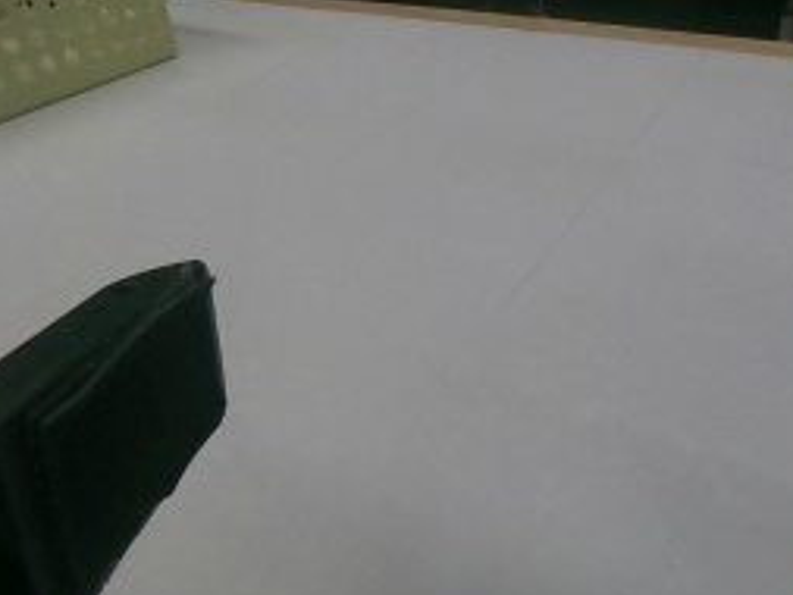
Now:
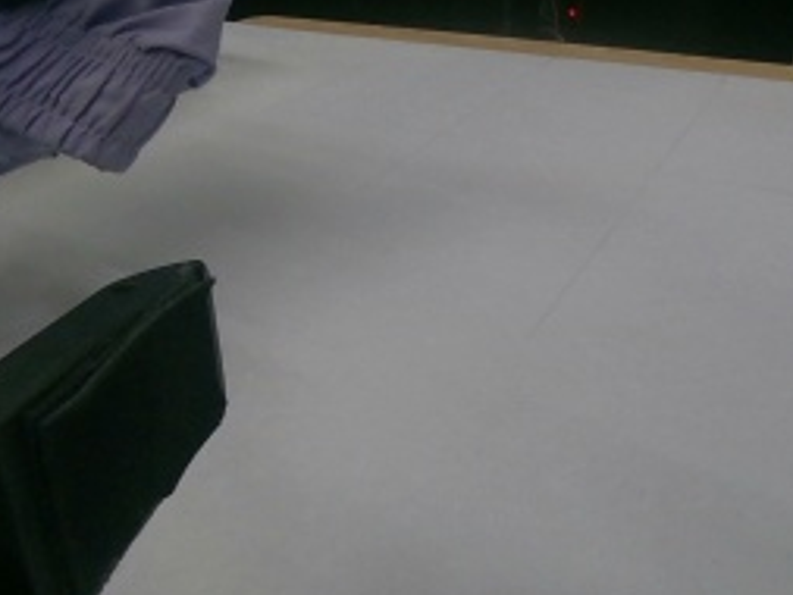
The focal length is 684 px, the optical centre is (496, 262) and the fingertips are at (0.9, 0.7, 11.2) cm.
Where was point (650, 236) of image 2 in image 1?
[628, 211]
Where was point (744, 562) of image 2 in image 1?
[722, 539]
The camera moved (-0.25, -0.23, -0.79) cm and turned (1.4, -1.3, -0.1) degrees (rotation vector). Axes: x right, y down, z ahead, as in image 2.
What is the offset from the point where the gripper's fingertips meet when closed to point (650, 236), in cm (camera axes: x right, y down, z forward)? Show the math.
Match in image 1: (628, 211)
Lens distortion: small
Corrected for the turn = (628, 211) rotated by (-1.4, 1.3, 0.1) degrees = (644, 228)
Parallax in y = 228 − 236 = -8 px, too small to triangulate
Depth ≈ 27.3 cm
Right of the camera = (x − centre x) × depth / focal length = (650 − 496) × 27.3 / 684 = 6.1 cm
Down from the camera = (y − centre y) × depth / focal length = (236 − 262) × 27.3 / 684 = -1.0 cm
From the fingertips = (right, down, depth) − fingertips = (6.1, -1.0, 27.3) − (0.9, 0.7, 11.2) = (5.2, -1.7, 16.1) cm
Would the fingertips close on that exact spot? no
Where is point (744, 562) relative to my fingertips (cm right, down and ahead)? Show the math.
Match in image 1: (722, 539)
Lens distortion: small
Corrected for the turn = (722, 539) rotated by (-1.4, 1.3, 0.1) degrees = (741, 561)
Parallax in x = 741 − 744 = -3 px, too small to triangulate
Depth ≈ 15.5 cm
Right of the camera = (x − centre x) × depth / focal length = (744 − 496) × 15.5 / 684 = 5.6 cm
Down from the camera = (y − centre y) × depth / focal length = (562 − 262) × 15.5 / 684 = 6.8 cm
From the fingertips = (right, down, depth) − fingertips = (5.6, 6.8, 15.5) − (0.9, 0.7, 11.2) = (4.7, 6.1, 4.3) cm
Would the fingertips close on that exact spot? no
